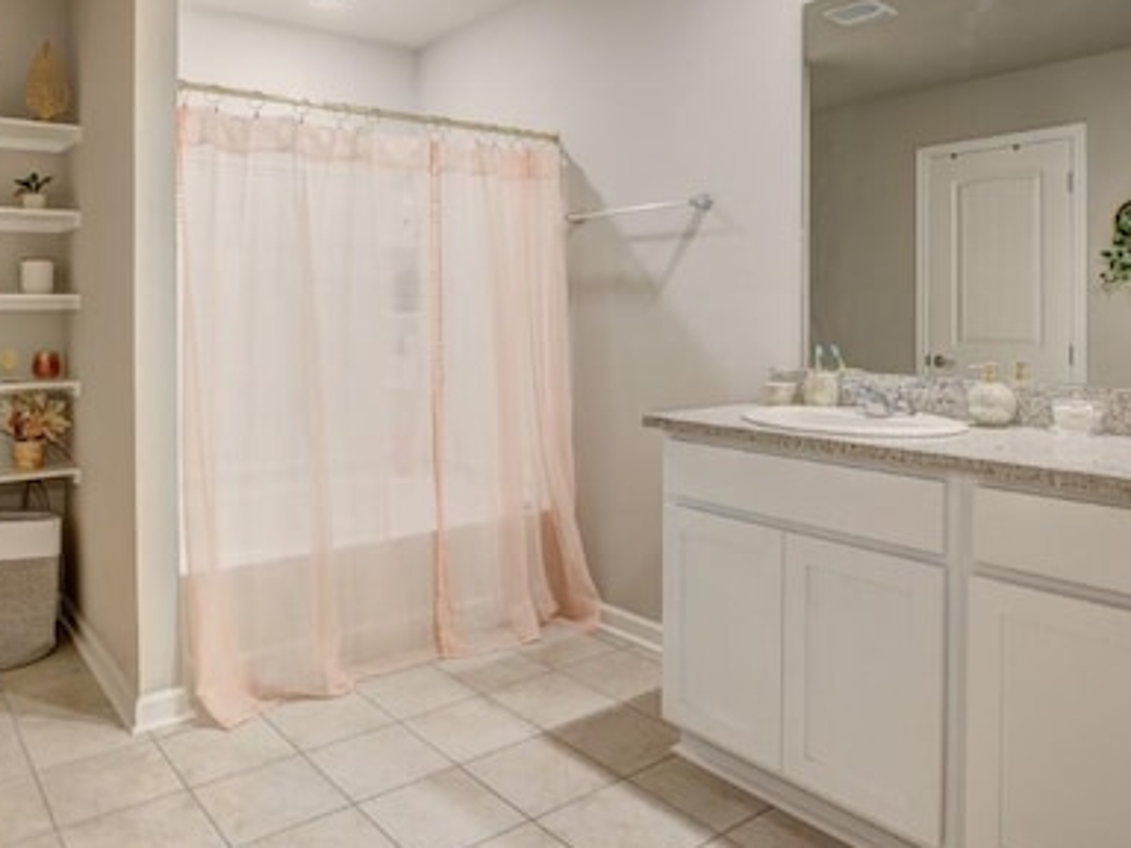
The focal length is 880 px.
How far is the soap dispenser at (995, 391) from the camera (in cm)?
221.5
